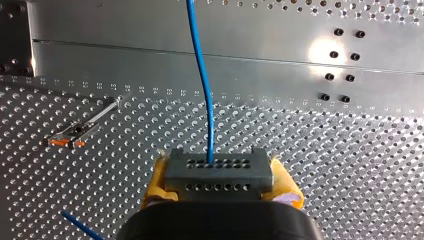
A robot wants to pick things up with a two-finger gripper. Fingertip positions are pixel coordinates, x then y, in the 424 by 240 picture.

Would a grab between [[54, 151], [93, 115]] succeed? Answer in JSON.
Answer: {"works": true}

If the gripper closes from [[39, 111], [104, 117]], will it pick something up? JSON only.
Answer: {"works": false, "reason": "misses"}

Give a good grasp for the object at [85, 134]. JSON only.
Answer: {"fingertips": [[72, 118], [76, 148]]}

